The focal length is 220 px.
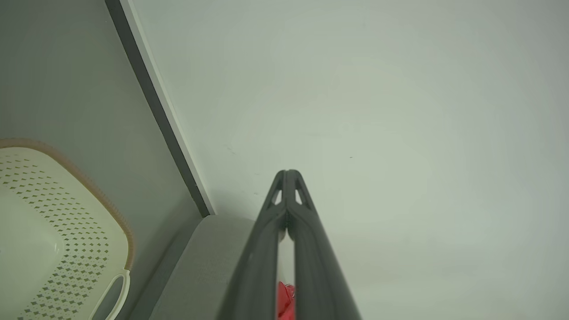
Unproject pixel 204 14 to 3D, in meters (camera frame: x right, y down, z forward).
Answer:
(-0.185, -0.358, 0.478)

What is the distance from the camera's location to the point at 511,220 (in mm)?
633

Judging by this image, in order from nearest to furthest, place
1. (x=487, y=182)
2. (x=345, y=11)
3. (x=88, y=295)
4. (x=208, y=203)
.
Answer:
(x=88, y=295) < (x=345, y=11) < (x=487, y=182) < (x=208, y=203)

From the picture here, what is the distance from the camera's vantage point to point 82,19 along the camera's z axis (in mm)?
445

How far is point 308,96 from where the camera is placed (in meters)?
0.57

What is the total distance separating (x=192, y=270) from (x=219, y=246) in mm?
98

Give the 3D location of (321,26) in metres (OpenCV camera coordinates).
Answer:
(0.083, -0.330, 0.483)

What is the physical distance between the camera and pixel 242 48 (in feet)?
1.69

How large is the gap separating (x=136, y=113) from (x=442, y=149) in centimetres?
86.0

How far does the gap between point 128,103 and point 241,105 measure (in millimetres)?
315

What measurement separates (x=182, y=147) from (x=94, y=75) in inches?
10.71

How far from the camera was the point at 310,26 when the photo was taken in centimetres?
48.4

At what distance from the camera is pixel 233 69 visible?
0.54 metres

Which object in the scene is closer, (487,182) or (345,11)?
(345,11)

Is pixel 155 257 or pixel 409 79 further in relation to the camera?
pixel 155 257

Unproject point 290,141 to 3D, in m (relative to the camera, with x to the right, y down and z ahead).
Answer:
(0.014, -0.085, 0.643)

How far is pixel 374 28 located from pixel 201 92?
45.8 cm

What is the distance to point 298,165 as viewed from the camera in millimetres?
682

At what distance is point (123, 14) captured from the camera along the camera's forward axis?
1.573 feet

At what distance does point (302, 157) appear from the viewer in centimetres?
67.2

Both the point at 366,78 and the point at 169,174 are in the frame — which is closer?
the point at 366,78

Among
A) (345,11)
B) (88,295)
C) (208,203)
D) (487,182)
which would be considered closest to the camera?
(88,295)

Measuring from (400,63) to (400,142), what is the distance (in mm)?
206
